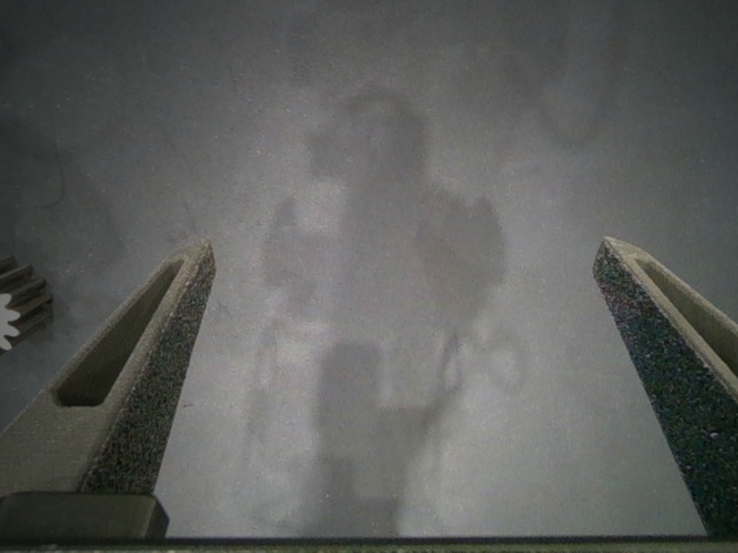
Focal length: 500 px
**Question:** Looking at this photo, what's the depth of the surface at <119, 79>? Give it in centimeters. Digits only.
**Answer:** 24.6

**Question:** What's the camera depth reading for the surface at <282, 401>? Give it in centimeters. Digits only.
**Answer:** 30.0

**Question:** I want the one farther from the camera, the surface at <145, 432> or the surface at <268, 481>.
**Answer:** surface at <268, 481>

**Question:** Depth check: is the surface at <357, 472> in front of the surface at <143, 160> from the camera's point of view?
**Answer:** no

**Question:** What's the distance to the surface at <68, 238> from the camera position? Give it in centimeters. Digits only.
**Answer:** 26.9

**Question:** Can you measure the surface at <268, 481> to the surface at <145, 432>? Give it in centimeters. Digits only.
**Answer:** 25.6

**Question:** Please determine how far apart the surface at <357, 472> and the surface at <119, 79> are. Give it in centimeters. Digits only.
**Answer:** 26.2

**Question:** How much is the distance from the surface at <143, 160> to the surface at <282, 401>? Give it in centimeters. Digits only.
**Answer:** 15.7

